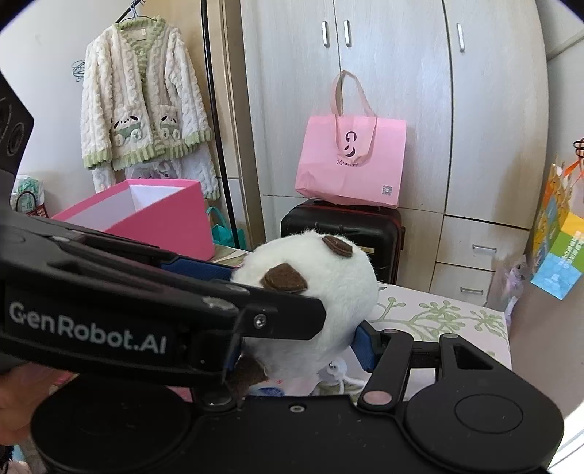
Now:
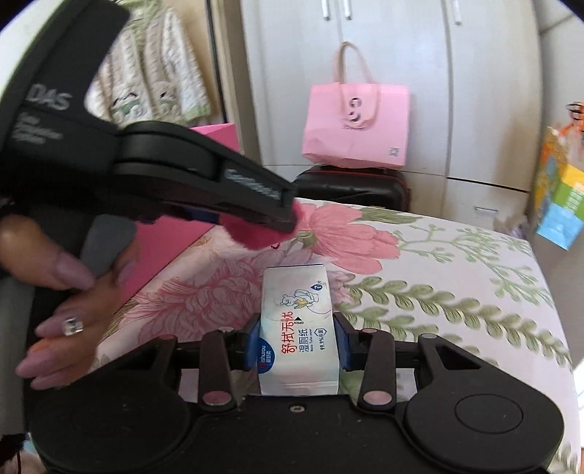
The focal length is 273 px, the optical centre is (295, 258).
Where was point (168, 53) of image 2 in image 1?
[170, 75]
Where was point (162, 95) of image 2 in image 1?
[164, 118]
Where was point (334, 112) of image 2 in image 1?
[329, 146]
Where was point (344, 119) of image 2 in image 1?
[338, 154]
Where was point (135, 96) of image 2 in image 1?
[136, 119]
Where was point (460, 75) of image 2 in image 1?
[462, 106]
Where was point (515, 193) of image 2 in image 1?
[516, 230]
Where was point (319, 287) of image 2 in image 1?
hidden
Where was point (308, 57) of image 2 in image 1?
[306, 86]
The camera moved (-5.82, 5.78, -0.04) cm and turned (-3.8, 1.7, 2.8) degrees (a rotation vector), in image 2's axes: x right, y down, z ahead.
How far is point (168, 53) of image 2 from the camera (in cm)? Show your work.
In image 1: (170, 75)
Lens distortion: too large to triangulate
Estimated depth ≈ 78.0 cm
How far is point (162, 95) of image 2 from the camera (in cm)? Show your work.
In image 1: (164, 118)
Lens distortion: too large to triangulate
Estimated depth ≈ 84.9 cm
